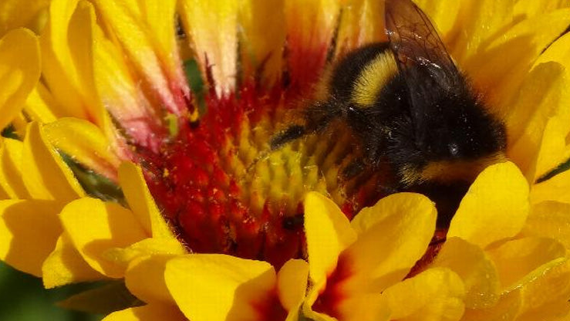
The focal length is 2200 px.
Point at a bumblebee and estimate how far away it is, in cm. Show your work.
Location: (408, 109)
Edges: (352, 52), (473, 179)
Span in pixels = sqrt((473 - 352)**2 + (179 - 52)**2) = 175 px
Real span ~ 1.6 cm
Depth = focal length * real span / span in pixels = 2200 * 1.6 / 175 = 20.1 cm
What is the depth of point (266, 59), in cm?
22.2
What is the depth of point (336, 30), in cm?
21.6
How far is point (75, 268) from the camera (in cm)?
18.3
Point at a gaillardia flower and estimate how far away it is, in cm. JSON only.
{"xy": [292, 152], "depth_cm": 21.0}
